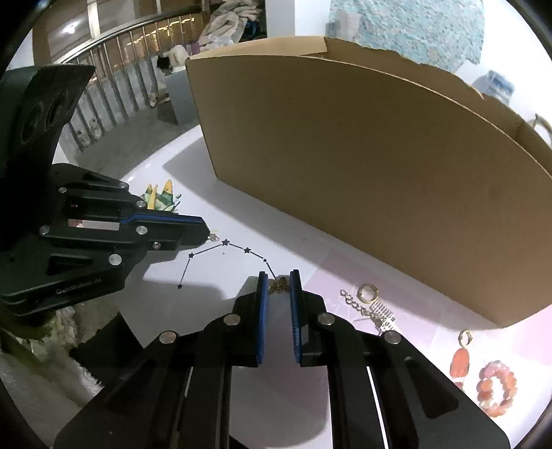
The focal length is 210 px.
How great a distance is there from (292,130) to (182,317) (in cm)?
12.7

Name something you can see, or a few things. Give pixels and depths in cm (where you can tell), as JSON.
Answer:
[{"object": "tiny trinket", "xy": [213, 237], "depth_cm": 15.2}, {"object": "tabletop", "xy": [241, 221], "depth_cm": 15.9}, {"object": "orange bracelet", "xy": [496, 386]}, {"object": "gold ring", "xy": [368, 292]}, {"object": "small brass charm", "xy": [278, 284], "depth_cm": 12.8}, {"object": "box", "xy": [363, 165], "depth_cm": 8.8}]

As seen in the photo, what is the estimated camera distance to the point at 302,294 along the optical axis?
0.095 meters

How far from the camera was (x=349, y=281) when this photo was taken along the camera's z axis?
0.413ft

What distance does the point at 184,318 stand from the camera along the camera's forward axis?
117mm

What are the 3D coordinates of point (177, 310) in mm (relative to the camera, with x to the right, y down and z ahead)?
(-65, 55, 120)

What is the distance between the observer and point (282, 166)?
123mm

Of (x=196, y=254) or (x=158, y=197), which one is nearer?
(x=196, y=254)

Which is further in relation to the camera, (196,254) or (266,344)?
(196,254)

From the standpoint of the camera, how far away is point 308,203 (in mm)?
134

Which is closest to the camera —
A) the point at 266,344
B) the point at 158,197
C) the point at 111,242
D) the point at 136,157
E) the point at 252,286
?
the point at 111,242

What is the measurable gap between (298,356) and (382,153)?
0.085m

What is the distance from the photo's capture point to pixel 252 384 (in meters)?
0.092

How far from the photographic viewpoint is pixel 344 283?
12.5 cm

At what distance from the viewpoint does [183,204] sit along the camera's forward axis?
6.88 inches

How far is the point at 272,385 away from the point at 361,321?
2.50 inches

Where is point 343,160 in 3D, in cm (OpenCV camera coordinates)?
(3.1, -3.0, 9.2)

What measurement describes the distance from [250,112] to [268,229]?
3.22 inches
